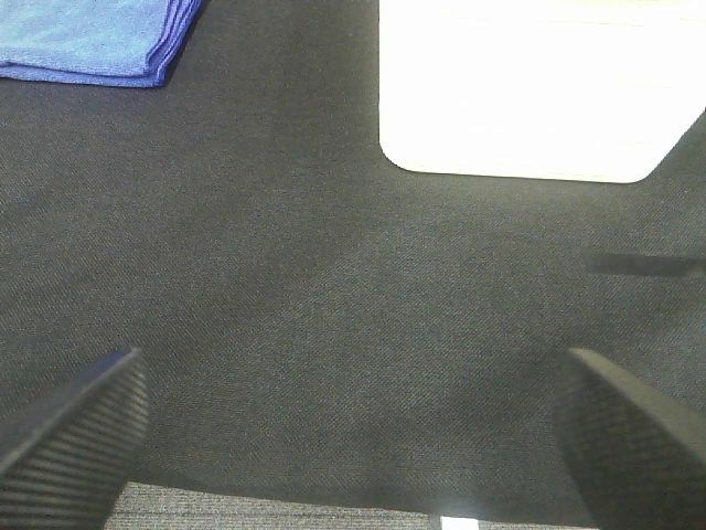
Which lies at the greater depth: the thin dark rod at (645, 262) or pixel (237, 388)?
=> thin dark rod at (645, 262)
